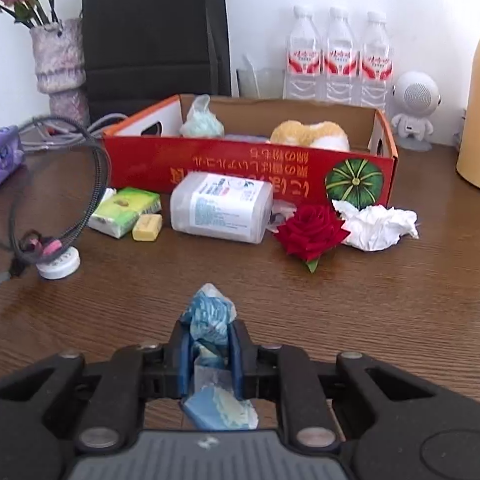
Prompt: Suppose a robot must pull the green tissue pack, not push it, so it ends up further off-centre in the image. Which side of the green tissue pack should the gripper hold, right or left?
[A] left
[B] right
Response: A

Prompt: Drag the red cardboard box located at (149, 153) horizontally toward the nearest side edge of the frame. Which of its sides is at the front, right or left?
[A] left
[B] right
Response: A

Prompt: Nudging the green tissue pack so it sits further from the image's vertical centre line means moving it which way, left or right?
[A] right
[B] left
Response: B

